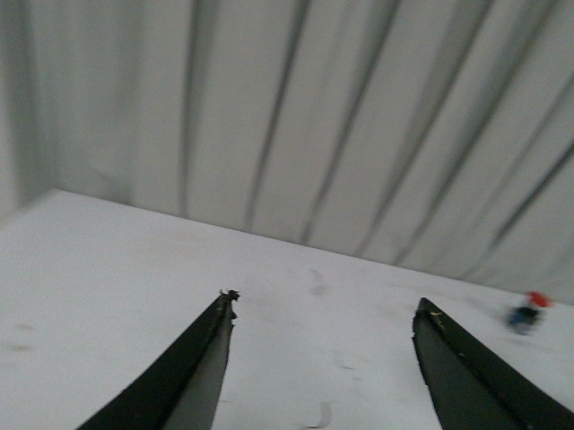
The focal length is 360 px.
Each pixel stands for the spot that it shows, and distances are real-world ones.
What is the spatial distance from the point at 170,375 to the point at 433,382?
6.2cm

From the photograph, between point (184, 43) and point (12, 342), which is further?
point (184, 43)

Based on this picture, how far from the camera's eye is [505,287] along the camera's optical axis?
74.0 centimetres

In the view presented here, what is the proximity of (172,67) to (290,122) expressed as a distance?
7.29 inches

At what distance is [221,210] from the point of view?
26.15 inches

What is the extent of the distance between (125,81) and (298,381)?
1.611ft

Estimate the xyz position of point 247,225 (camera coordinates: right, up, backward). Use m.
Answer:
(-0.078, -0.011, -0.684)

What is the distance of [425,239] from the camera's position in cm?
66.8

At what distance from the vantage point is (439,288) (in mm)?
698

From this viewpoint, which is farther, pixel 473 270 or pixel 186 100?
pixel 473 270

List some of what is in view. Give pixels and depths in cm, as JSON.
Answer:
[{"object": "red-capped button", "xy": [536, 298], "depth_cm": 60.4}]

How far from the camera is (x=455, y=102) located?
519mm

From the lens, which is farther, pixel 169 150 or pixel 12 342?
pixel 169 150

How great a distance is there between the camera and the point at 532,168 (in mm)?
568

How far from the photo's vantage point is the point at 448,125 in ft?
1.772

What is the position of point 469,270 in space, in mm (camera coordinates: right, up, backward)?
(367, -102, -718)

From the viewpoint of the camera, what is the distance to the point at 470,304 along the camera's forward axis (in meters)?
0.679

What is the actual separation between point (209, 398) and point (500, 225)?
0.697 m
